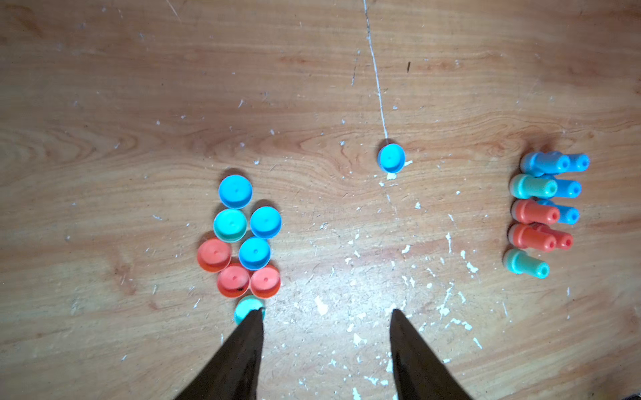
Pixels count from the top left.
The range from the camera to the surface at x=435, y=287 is 247mm.
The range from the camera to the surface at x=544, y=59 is 256mm.
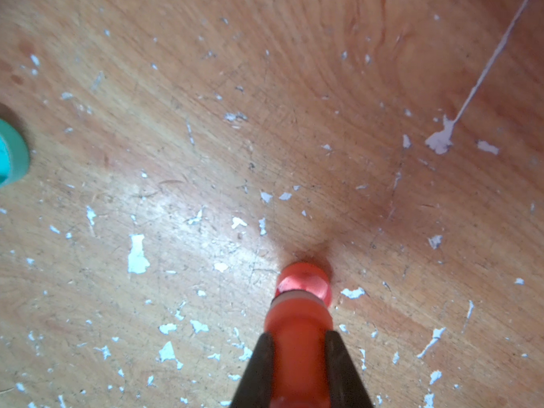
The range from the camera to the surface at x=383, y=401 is 152mm.
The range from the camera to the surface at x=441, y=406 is 151mm.
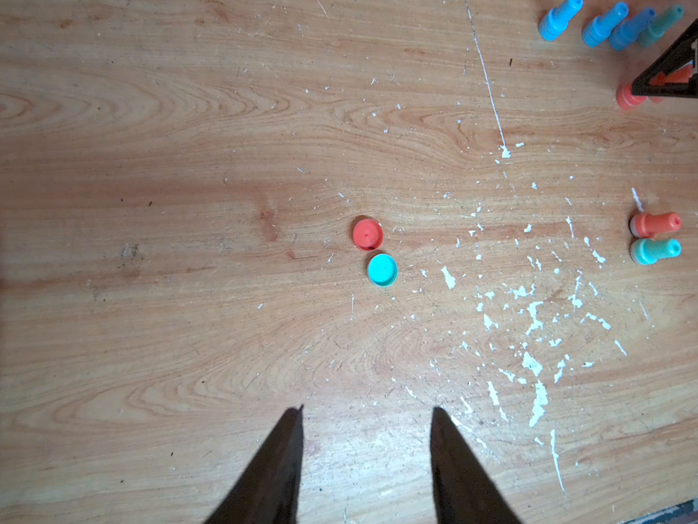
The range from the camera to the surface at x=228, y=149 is 253mm.
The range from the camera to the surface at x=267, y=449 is 78mm.
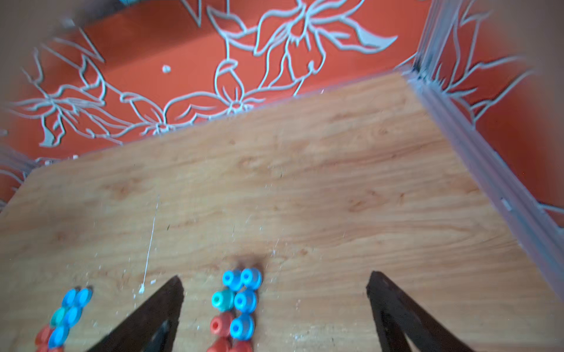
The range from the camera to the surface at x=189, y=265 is 333mm.
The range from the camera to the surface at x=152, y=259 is 358mm.
